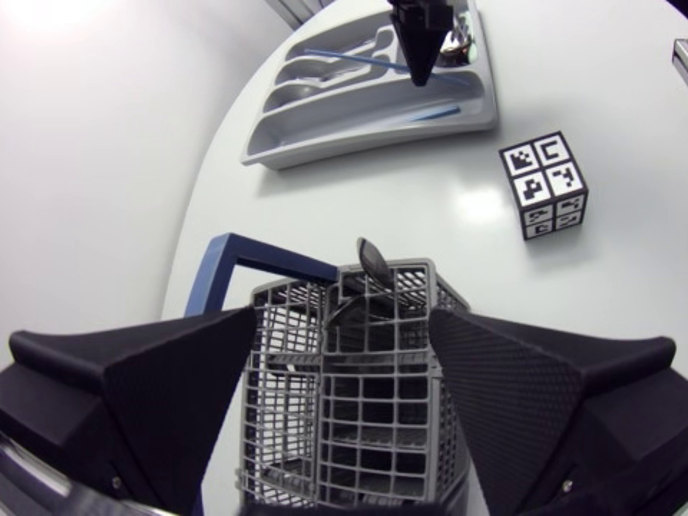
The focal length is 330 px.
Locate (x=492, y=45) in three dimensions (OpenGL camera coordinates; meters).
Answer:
(0.204, 0.284, -0.338)

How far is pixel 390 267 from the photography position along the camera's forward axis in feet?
0.632

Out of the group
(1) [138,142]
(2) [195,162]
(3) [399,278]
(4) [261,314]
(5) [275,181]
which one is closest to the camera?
(3) [399,278]

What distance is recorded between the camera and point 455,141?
332mm

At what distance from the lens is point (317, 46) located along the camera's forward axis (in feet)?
1.681

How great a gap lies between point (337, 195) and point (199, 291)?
292 mm

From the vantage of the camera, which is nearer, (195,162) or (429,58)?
(429,58)

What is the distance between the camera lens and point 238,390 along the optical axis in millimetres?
389

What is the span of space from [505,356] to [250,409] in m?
0.210

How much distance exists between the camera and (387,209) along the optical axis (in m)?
0.355

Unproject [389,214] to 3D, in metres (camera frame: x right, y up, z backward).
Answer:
(0.050, 0.048, -0.352)

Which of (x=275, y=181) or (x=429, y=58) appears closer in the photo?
(x=429, y=58)

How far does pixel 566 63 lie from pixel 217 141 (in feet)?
2.254

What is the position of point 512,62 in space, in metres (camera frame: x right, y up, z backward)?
(0.214, 0.241, -0.314)

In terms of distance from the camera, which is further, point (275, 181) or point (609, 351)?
point (275, 181)

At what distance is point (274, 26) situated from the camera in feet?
3.008

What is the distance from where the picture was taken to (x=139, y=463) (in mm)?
47

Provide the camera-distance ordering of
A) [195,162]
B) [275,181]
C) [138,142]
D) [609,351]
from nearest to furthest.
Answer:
1. [609,351]
2. [275,181]
3. [138,142]
4. [195,162]

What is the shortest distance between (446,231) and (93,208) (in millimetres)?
593

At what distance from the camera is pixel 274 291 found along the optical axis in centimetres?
24.0

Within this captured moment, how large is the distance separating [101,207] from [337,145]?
464 mm

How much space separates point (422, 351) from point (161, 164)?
664 millimetres

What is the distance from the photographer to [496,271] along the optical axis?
269mm
